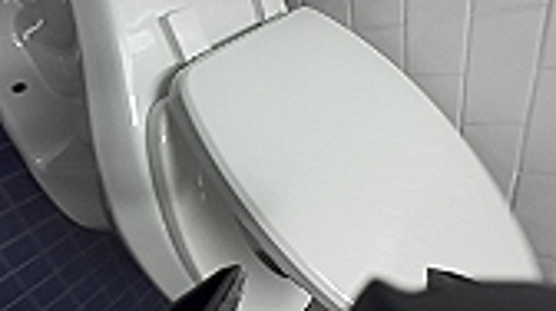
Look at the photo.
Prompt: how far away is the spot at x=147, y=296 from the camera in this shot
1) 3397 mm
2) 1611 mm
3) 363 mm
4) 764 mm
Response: 4

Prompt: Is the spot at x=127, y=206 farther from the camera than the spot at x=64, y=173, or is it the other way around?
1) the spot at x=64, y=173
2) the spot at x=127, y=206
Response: 1

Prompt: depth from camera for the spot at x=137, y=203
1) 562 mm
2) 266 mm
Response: 2

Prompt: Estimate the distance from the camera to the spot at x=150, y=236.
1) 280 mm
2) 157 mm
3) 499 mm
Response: 1

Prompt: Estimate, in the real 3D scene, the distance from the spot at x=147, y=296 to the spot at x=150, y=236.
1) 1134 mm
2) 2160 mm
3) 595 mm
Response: 3

